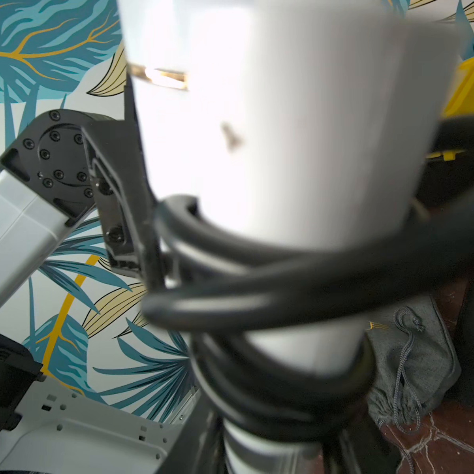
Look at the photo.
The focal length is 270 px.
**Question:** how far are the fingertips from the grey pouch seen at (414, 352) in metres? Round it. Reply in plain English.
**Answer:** Measured at the fingertips, my distance to the grey pouch seen at (414, 352) is 0.28 metres.

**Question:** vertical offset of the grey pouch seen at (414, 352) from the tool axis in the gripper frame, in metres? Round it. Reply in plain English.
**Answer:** The gripper's vertical error to the grey pouch seen at (414, 352), expressed in its own frame, is 0.16 metres down.

